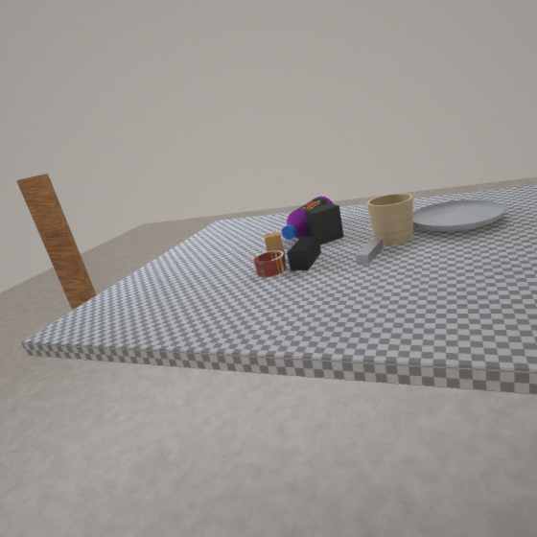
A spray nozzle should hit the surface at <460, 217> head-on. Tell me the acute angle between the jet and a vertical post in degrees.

0

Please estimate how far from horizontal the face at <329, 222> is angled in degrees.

90

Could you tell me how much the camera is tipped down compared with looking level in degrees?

20

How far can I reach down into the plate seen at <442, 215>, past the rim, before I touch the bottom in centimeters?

1.9

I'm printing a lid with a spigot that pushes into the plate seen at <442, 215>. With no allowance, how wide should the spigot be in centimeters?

16.9

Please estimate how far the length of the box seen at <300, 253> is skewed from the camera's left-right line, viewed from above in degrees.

67

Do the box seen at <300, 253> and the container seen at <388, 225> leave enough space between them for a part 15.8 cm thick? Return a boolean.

False

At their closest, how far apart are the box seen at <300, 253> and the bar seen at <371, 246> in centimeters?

8.5

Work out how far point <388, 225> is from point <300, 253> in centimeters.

17.5

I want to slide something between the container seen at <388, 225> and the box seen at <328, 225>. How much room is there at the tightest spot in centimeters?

7.1

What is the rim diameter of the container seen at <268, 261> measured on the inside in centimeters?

5.0

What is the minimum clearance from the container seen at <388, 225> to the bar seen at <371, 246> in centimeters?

1.2

